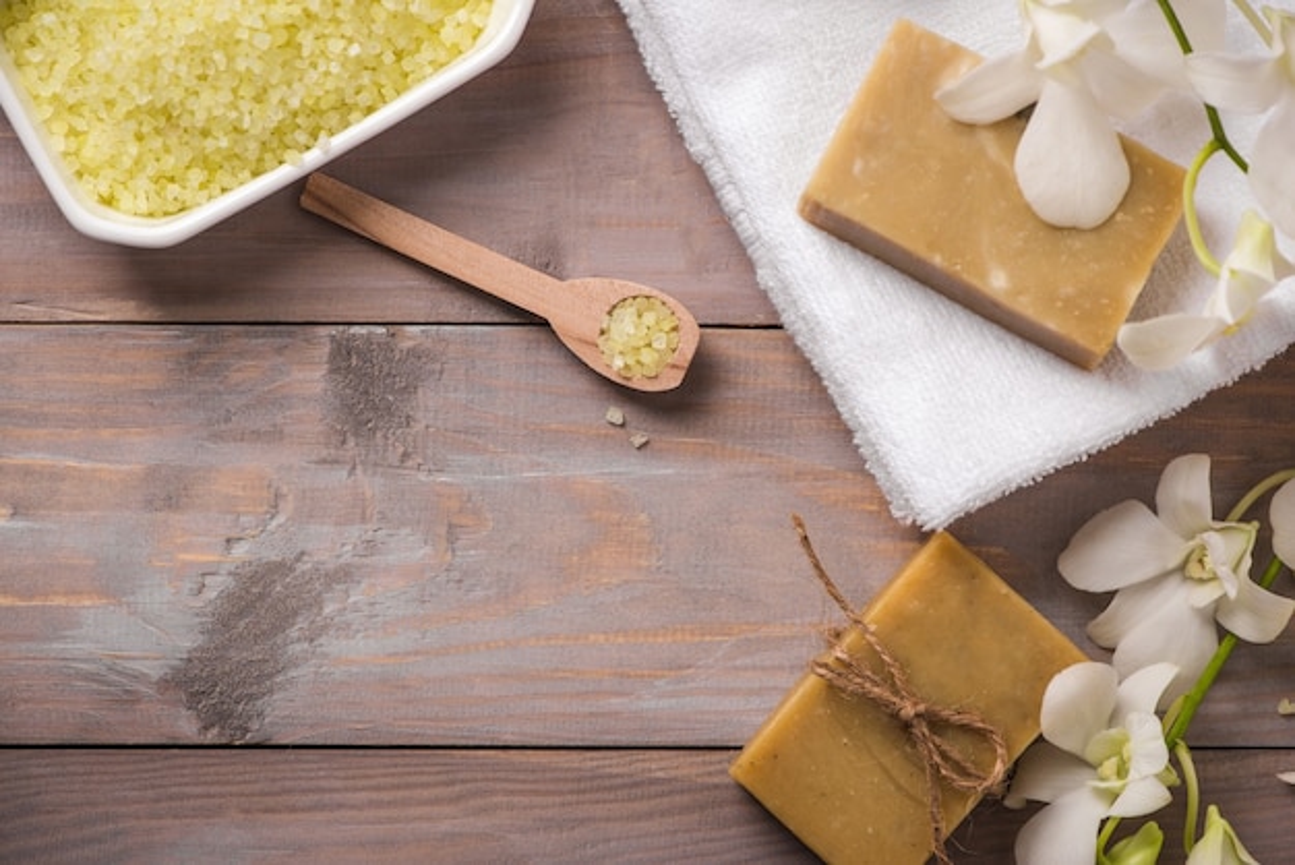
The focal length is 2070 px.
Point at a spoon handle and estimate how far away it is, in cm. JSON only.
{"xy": [431, 245], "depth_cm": 52.3}
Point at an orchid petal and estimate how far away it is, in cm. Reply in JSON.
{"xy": [1070, 160], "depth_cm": 48.5}
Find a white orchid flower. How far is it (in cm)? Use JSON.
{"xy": [1171, 578], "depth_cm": 51.4}
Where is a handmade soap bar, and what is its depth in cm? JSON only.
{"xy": [983, 207], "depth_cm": 49.6}
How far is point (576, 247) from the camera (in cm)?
53.2
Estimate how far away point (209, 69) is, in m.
0.50
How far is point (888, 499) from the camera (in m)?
0.53
